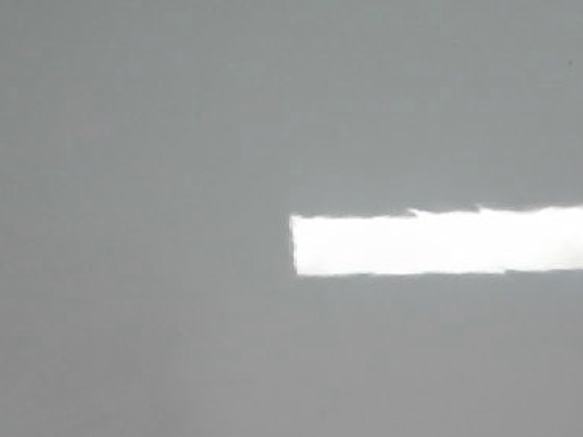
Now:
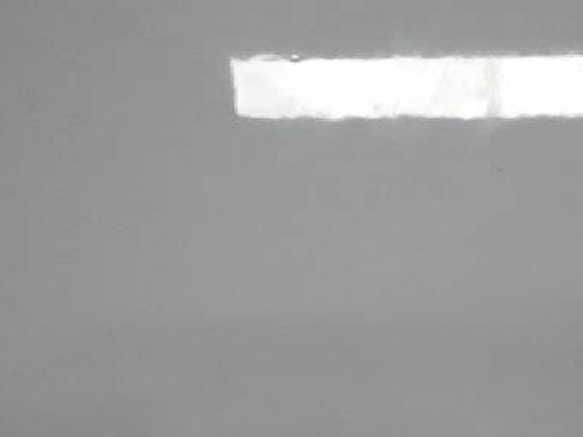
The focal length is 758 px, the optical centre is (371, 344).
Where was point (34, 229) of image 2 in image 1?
[89, 132]
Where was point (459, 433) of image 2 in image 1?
[546, 323]
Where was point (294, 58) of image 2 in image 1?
out of view
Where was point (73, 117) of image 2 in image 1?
[139, 33]
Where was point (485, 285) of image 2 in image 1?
[569, 170]
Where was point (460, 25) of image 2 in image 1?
out of view
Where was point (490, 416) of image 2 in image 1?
out of view
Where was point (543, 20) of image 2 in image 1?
out of view
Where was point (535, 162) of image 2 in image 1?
out of view
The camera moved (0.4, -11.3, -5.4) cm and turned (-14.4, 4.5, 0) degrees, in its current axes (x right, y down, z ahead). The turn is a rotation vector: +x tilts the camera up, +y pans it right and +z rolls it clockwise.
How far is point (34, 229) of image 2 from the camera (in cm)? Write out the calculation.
Match in image 1: (89, 132)
Lens distortion: small
Without the rotation = (89, 132) rotated by (14.4, -4.5, 0) degrees = (-19, -107)
Parallax in y = -107 - 229 = -336 px
Pixels from centre = -107 - 344 = -451 px
Depth = (focal length × move down - pixels from centre × move ahead) / parallax = (758 × (-11.3) - (-451) × (-5.4)) / (-336) = (-8565.4 - 2435.4) / (-336) = -11000.8 / (-336) = 32.7 cm
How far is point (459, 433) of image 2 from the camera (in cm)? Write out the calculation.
Match in image 1: (546, 323)
Lens distortion: small
Without the rotation = (546, 323) rotated by (14.4, -4.5, 0) degrees = (490, 129)
Parallax in y = 129 - 433 = -304 px
Pixels from centre = 129 - 344 = -215 px
Depth = (focal length × move down - pixels from centre × move ahead) / parallax = (758 × (-11.3) - (-215) × (-5.4)) / (-304) = (-8565.4 - 1161) / (-304) = -9726.4 / (-304) = 32.0 cm
